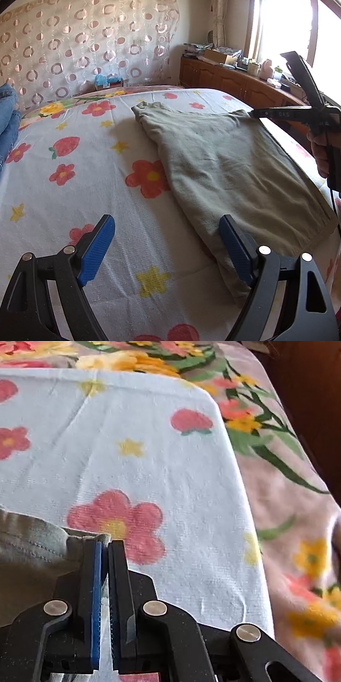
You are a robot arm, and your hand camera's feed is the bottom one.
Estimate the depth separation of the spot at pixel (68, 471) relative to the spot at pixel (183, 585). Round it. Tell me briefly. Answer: Looks like 2cm.
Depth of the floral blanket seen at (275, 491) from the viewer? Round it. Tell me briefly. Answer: About 51cm from the camera.
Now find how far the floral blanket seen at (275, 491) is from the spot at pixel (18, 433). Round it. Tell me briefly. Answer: Roughly 45cm.
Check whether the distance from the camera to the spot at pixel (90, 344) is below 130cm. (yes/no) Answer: Yes.
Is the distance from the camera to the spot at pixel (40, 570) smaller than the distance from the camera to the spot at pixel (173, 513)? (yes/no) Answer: Yes.
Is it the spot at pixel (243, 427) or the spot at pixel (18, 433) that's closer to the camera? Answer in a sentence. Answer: I'd say the spot at pixel (18, 433).
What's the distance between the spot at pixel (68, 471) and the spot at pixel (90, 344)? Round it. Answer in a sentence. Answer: The distance is about 79cm.
